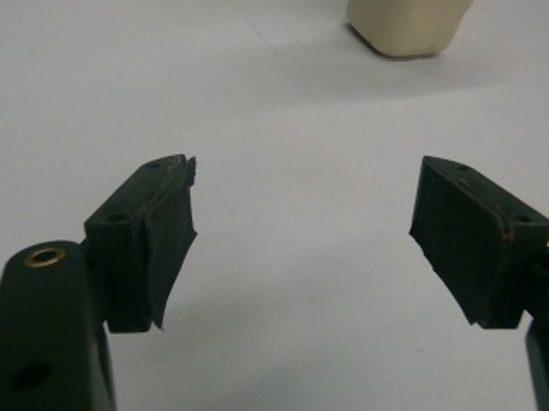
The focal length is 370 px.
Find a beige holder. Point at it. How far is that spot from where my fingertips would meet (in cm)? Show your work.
Where the fingertips would meet: pixel (301, 189), depth ≈ 10.8 cm
Beige holder: pixel (407, 28), depth ≈ 29.5 cm
Ahead = object depth − fingertip depth = 29.5 − 10.8 = 18.7 cm
Right of the fingertips ≈ 9.3 cm
Down from the fingertips ≈ -13.7 cm
Distance = √(ahead² + right² + down²) = √(18.7² + 9.3² + (-13.7)²) = 25.0 cm
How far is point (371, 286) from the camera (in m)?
0.173
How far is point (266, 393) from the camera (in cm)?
13.6
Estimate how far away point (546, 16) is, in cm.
47.3
